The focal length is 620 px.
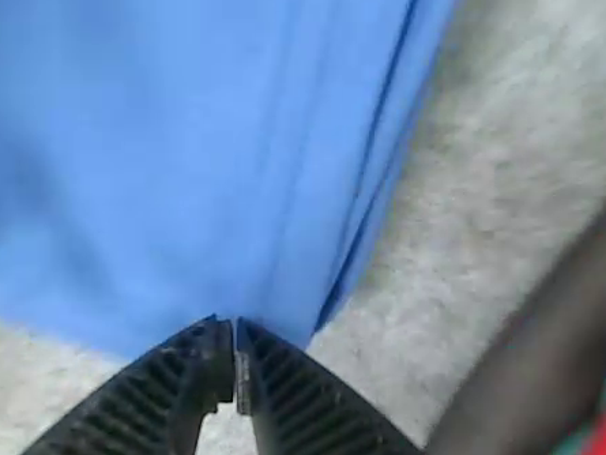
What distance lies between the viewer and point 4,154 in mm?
146

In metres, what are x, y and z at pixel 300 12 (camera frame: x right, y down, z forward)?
(-0.001, -0.043, 0.126)

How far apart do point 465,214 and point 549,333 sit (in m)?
0.04

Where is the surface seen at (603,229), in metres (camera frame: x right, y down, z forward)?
(0.069, 0.001, 0.148)

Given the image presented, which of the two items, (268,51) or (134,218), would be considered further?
(134,218)

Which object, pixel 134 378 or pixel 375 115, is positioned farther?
pixel 375 115

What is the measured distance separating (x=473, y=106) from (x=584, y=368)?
6.8cm

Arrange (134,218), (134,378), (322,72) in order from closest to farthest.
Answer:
(134,378) < (322,72) < (134,218)

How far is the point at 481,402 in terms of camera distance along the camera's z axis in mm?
164

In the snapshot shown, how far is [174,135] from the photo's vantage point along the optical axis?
5.56 inches

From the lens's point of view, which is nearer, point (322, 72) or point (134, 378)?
point (134, 378)

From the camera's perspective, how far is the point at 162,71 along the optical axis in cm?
13.5

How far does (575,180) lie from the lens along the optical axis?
14.9 centimetres

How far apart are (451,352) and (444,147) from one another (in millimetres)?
61

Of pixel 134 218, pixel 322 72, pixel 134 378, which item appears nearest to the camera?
pixel 134 378

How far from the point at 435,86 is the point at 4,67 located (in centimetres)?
9.5

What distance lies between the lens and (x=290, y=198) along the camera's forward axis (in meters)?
0.14

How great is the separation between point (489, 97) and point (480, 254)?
0.131 ft

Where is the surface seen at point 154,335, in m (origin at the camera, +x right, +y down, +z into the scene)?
(-0.040, 0.029, 0.164)

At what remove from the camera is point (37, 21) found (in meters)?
0.13

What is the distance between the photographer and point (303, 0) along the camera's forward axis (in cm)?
12.5

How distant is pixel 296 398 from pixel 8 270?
0.09 m

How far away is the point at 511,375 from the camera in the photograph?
0.521ft
